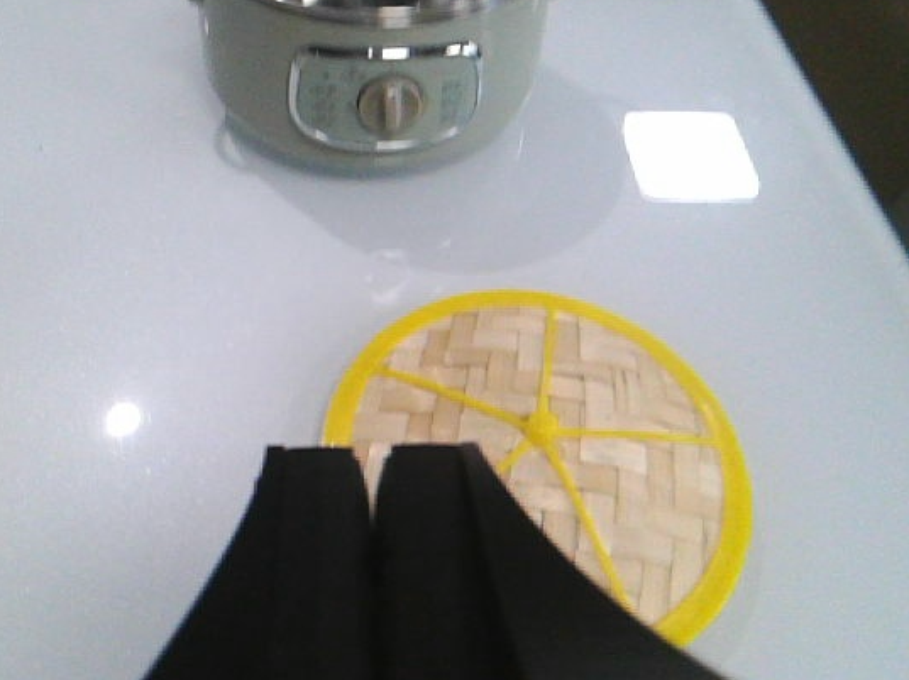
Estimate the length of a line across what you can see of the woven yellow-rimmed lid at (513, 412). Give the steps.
True span ≈ 21.7 cm
Endpoints: (372, 341), (748, 530)
Span in the image = √((748 - 372)² + (530 - 341)²) = 421 px
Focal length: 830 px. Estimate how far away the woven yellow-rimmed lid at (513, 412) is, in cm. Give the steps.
Depth = focal length × true span / span in the image = 830 × 21.7 / 421 = 42.8 cm
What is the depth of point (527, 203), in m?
0.583
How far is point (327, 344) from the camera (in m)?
0.504
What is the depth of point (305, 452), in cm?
11.1
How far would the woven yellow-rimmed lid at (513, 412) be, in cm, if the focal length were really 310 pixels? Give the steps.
Depth = focal length × true span / span in the image = 310 × 21.7 / 421 = 16.0 cm
